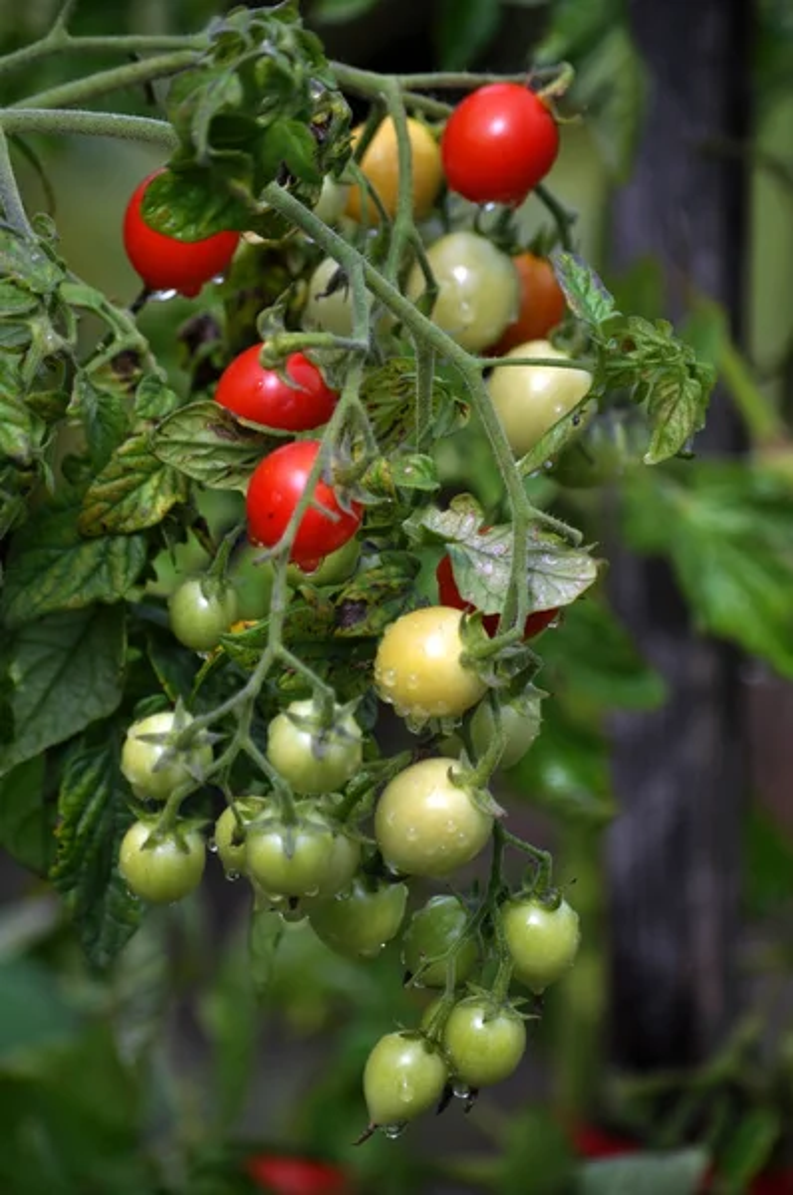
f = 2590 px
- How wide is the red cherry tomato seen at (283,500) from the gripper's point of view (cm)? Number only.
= 2.5
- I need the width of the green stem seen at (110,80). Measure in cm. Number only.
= 0.5
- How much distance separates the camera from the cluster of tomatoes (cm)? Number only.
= 55.0
